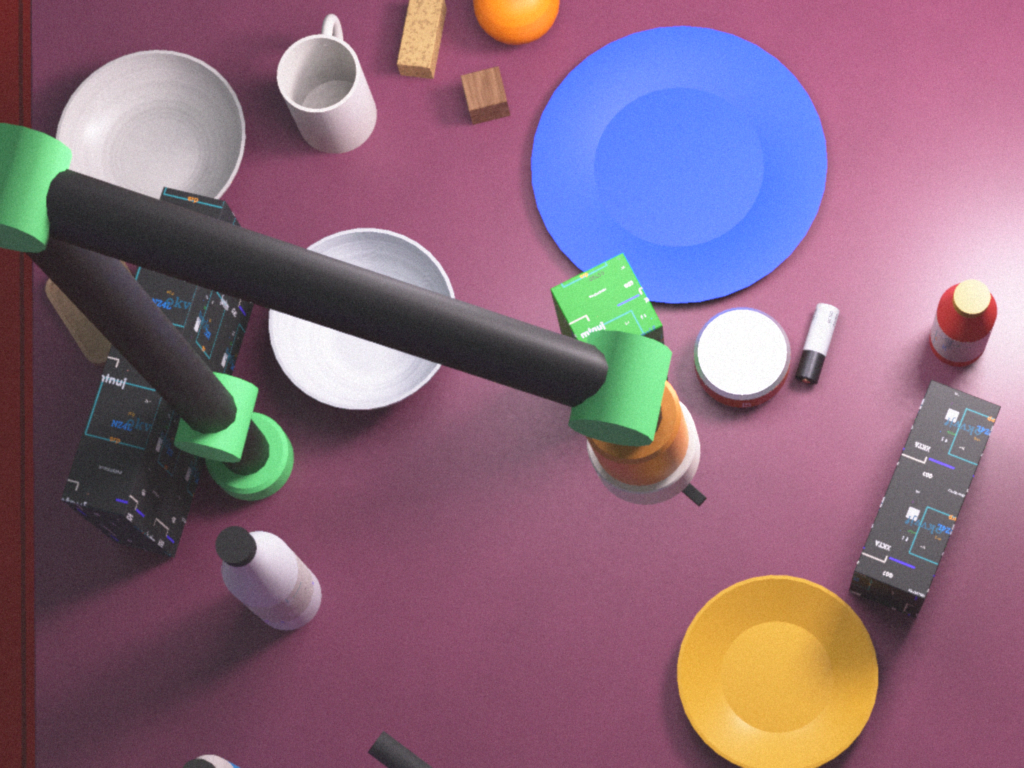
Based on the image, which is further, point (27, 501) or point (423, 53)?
point (27, 501)

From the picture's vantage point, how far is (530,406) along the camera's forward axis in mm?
2067

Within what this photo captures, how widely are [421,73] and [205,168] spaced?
22.0 centimetres

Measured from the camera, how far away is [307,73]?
2130mm

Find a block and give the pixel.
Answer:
[485,95]

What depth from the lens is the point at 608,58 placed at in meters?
2.136

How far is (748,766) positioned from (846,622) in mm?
150

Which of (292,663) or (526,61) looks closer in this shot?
(292,663)

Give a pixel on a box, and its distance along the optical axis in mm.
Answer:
[924,499], 1919 mm

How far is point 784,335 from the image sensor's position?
6.656 feet

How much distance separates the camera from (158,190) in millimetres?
2152

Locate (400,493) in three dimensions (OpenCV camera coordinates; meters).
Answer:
(-0.099, 0.098, 2.057)

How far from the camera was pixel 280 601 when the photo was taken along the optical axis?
1921 mm

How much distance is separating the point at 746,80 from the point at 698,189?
0.370 feet

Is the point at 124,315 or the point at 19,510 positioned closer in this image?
the point at 124,315

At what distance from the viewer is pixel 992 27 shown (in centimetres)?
212.4

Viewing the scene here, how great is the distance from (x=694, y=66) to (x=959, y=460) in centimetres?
46.0

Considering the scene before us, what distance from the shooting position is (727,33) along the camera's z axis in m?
2.131

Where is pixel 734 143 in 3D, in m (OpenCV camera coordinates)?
(0.204, -0.220, 2.112)
